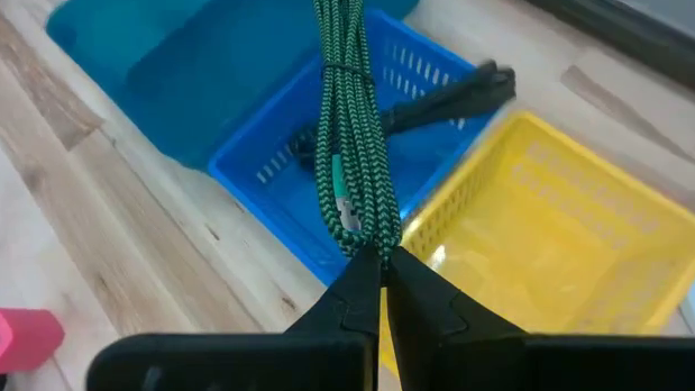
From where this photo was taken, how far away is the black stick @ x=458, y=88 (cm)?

Approximately 20.3 cm.

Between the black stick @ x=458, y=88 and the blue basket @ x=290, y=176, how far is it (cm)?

I get 13.4 cm.

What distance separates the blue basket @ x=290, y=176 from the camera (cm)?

Maybe 27.3 cm.

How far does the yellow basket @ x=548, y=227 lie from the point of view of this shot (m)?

It's about 0.237 m away.

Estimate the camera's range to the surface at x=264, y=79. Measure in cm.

It's about 31.1 cm away.

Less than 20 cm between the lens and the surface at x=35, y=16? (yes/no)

No.

